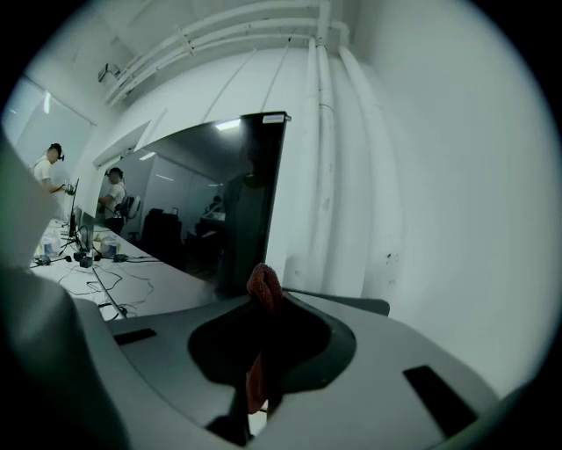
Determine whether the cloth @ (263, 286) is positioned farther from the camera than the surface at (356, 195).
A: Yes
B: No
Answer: B
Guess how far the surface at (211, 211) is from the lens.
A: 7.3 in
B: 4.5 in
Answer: B
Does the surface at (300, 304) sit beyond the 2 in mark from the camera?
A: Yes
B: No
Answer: A
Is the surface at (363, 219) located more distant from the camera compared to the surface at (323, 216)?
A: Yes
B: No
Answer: A
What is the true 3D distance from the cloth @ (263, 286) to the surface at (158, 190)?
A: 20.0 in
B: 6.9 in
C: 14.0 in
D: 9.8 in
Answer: B
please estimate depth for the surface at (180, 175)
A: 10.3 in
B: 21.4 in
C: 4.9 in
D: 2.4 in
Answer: C
